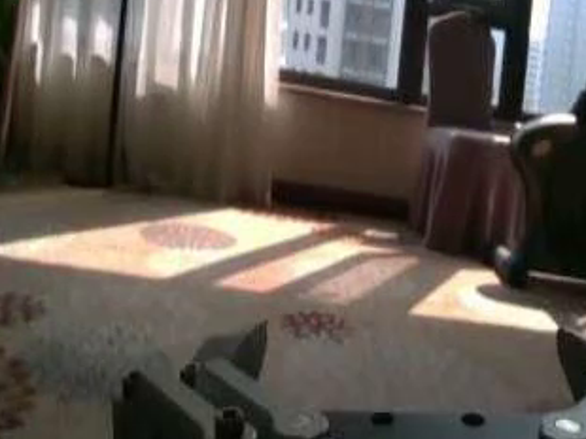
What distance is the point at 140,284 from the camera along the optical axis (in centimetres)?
189.7

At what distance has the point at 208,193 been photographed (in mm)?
3182

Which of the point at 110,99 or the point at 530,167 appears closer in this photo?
the point at 530,167

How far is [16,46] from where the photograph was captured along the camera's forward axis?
3.145 metres

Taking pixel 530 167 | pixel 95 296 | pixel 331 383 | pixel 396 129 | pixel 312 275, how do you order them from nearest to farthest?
pixel 331 383, pixel 95 296, pixel 312 275, pixel 530 167, pixel 396 129

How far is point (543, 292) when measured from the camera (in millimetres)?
2365

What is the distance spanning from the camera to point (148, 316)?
168.2 centimetres

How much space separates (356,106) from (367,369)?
1.893 metres

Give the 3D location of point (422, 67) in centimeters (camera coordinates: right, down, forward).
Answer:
(72.4, -63.8, 335.0)

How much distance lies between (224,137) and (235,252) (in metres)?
0.931

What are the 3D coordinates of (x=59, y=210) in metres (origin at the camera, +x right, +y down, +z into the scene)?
(-0.888, -0.033, 2.536)

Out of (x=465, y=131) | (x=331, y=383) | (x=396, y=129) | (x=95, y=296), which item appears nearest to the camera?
(x=331, y=383)

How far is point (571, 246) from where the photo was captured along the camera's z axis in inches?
97.70

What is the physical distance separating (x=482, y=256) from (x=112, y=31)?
197.0 cm

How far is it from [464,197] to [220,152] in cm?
122.4

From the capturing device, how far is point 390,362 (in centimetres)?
159.3

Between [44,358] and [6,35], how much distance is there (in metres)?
1.648

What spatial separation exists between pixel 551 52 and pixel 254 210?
1.803m

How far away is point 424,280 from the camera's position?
2316mm

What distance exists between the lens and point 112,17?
3.148 meters

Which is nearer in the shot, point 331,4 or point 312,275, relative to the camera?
point 312,275

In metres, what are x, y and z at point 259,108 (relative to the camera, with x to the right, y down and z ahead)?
(-0.163, -0.431, 3.205)

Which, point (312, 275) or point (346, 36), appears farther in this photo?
point (346, 36)
